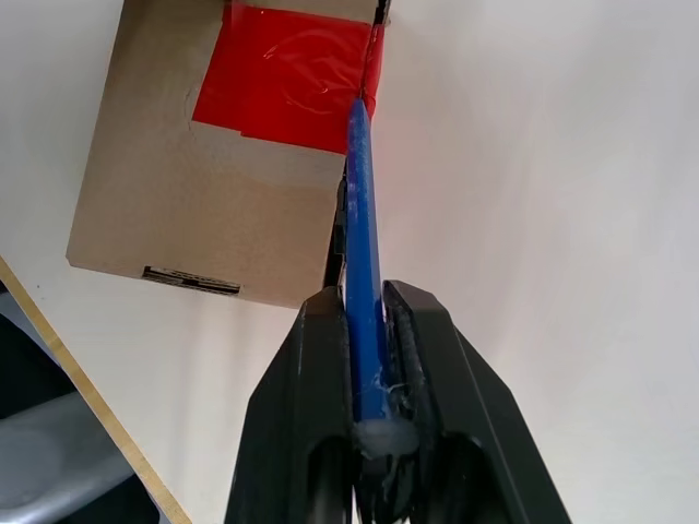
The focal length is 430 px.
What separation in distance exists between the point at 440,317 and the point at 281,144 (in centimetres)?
7.9

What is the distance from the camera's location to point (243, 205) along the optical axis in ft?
0.410

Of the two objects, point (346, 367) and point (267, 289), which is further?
point (267, 289)

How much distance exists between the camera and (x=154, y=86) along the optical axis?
0.130 m

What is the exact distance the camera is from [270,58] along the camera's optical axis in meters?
0.135

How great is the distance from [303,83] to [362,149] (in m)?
0.036

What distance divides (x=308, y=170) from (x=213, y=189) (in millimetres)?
28

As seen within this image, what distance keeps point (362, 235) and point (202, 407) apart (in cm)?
16.4

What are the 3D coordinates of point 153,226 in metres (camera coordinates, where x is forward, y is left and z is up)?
(0.124, 0.055, 0.010)

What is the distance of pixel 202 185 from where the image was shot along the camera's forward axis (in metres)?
0.126

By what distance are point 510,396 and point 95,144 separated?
129mm

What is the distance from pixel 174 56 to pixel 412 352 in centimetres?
11.9

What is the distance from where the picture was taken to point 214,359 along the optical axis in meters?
0.213

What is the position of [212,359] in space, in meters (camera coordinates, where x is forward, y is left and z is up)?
(0.213, 0.065, -0.049)

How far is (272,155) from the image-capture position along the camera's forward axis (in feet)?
0.420

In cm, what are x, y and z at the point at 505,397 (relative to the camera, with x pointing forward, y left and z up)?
(6.4, -2.4, -2.0)

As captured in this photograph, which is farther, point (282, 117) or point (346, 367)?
point (282, 117)

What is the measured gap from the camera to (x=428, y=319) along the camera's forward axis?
0.073 meters

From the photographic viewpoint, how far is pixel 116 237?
124 millimetres

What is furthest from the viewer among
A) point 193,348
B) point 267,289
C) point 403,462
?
point 193,348

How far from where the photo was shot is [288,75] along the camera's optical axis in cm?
13.4

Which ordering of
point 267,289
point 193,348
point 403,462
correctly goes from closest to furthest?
point 403,462 → point 267,289 → point 193,348
